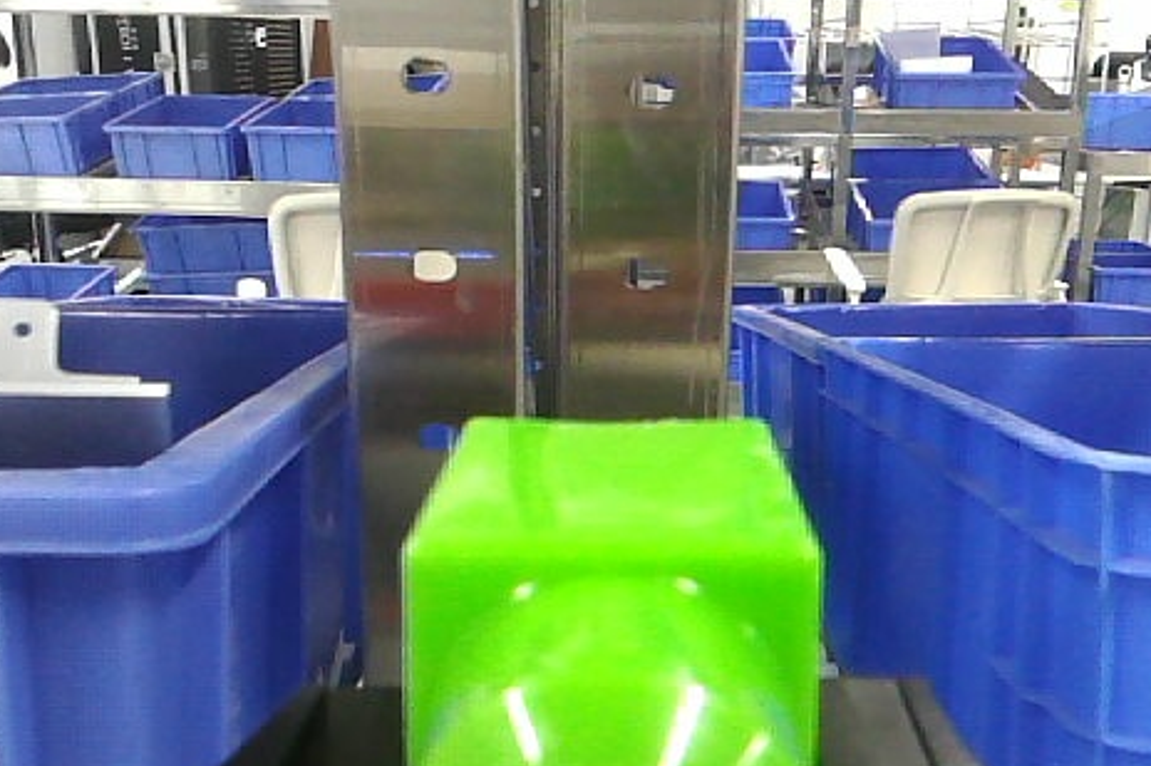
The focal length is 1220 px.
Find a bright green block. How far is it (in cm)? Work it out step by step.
Position in the image: (611, 695)
Endpoints: (405, 741), (819, 741)
Size in the image = 819 - 405 = 414 px
True size ≈ 3.0 cm
Depth = focal length × true size / size in the image = 1220 × 3.0 / 414 = 8.8 cm
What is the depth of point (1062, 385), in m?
0.724
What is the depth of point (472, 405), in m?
0.340
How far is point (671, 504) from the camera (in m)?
0.097
